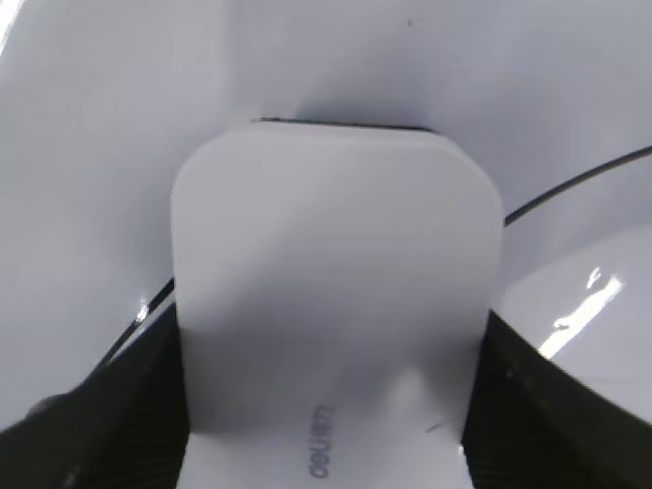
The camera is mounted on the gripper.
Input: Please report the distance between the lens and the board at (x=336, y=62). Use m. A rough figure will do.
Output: 0.12
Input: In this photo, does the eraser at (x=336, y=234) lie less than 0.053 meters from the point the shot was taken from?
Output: No
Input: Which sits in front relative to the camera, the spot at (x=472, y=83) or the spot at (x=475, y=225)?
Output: spot at (x=475, y=225)
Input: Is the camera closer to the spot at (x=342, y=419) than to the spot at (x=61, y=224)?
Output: Yes
